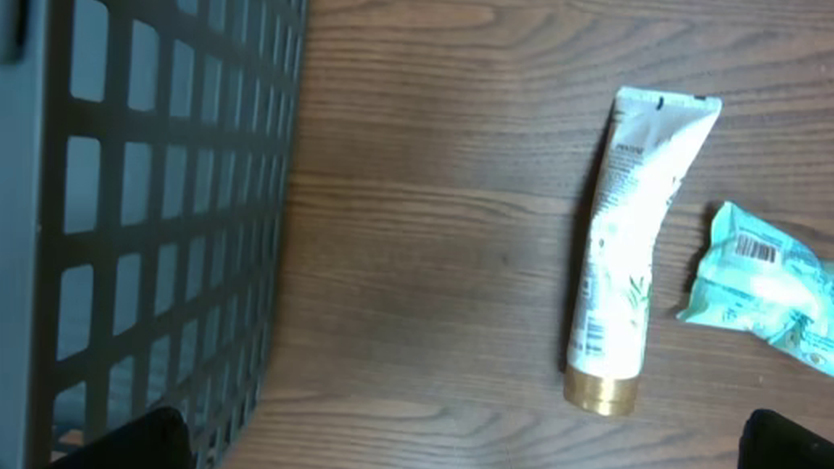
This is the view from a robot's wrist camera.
<question>The teal packet is the target. Which way does the grey basket at (116, 145) have to move in the image to reach it, right or left?
A. right
B. left</question>
<answer>A.</answer>
<question>Which side is the grey basket at (116, 145) on compared to the white tube in the image, right or left?
A. right
B. left</question>
<answer>B.</answer>
<question>Suppose the teal packet doesn't move. Would the grey basket at (116, 145) have to travel farther from the camera or closer to the camera to reach it?
A. closer
B. farther</question>
<answer>B.</answer>
<question>Benchmarked against the white tube, is the grey basket at (116, 145) farther or closer from the viewer's standpoint?
A. closer
B. farther</question>
<answer>A.</answer>
